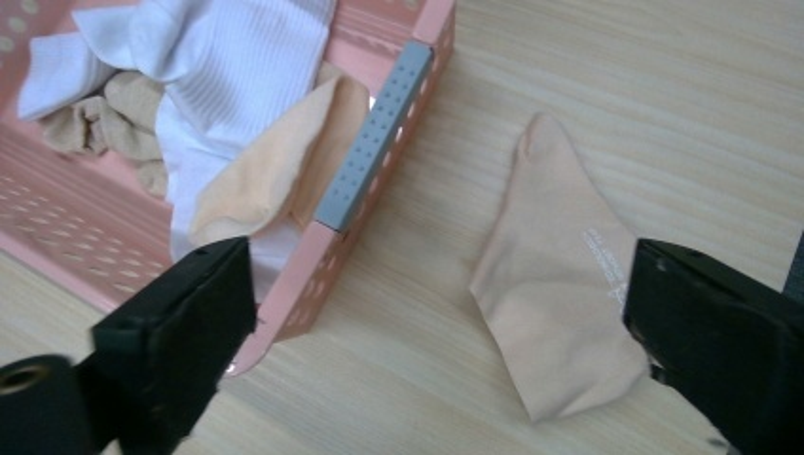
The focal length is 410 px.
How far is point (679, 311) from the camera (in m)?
0.07
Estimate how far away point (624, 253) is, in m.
0.21
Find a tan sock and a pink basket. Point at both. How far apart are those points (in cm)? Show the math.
Tan sock: pixel (548, 285), depth ≈ 21.3 cm
Pink basket: pixel (84, 224), depth ≈ 22.9 cm
Offset across the image ≈ 25.6 cm
Depth offset = 22.9 - 21.3 = 1.6 cm
Straight-line distance = sqrt(offset across the image^2 + depth offset^2) = sqrt(25.6^2 + 1.6^2) = 25.6 cm
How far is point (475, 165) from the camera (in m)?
0.23
